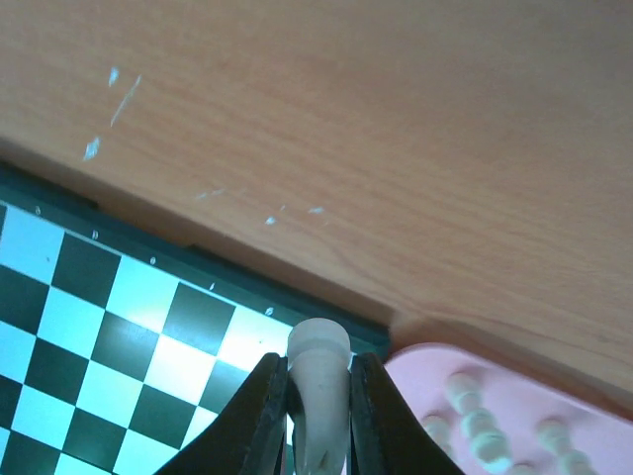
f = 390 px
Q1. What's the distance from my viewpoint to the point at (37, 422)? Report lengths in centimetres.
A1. 21.7 cm

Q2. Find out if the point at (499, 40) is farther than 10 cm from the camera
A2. yes

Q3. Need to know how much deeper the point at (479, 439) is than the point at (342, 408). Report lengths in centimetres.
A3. 9.3 cm

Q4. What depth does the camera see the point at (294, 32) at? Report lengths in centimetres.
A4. 18.1 cm

